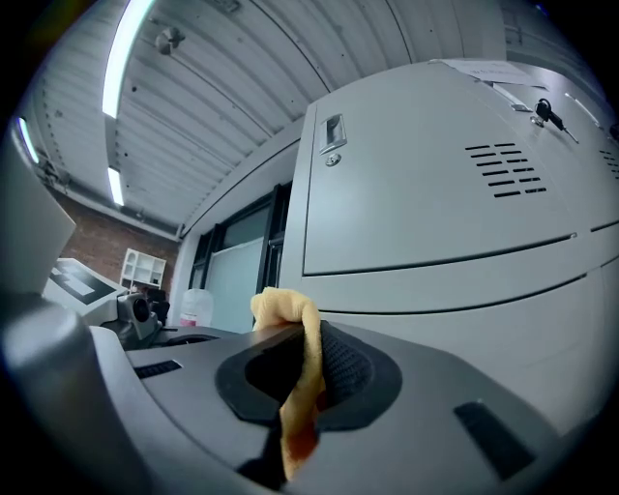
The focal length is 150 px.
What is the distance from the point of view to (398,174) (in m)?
0.12

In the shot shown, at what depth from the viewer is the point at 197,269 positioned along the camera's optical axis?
2785 mm

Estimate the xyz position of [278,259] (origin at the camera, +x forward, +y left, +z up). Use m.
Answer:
(1.375, 0.321, -0.103)

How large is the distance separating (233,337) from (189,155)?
95.90 inches

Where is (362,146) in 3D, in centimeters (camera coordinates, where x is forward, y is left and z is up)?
(15.3, -6.2, 12.6)

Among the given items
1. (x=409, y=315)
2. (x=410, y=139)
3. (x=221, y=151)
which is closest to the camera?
(x=409, y=315)

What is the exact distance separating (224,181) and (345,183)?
2.41 m

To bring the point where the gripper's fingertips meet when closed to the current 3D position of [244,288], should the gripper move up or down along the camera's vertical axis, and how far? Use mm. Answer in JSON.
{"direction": "down", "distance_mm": 401}

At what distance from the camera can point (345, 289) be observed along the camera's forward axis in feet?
0.38

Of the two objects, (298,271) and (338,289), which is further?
(298,271)

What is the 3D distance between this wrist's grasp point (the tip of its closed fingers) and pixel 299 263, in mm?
58

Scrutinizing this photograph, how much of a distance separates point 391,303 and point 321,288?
5.9 centimetres

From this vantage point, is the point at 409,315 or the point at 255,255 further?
the point at 255,255

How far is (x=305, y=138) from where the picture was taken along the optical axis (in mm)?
238

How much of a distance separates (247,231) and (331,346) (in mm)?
2195

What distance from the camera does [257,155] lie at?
148.8 cm

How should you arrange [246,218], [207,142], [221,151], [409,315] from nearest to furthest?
1. [409,315]
2. [207,142]
3. [221,151]
4. [246,218]

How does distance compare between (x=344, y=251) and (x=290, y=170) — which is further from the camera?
(x=290, y=170)

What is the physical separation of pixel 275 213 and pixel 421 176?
155.5 cm

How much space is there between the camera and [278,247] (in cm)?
137.1

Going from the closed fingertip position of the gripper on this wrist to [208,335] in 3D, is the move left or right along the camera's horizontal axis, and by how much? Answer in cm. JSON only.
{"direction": "left", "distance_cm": 8.6}

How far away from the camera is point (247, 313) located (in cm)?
139.8

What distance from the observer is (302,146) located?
23.2cm

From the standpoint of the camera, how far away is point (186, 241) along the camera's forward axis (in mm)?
2939

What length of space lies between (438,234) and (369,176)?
8.6 centimetres

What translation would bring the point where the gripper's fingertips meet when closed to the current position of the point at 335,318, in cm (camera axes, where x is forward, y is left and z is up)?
(0.5, -2.6, -0.4)

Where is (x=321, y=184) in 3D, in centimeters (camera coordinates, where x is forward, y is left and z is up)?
(17.0, -1.2, 7.9)
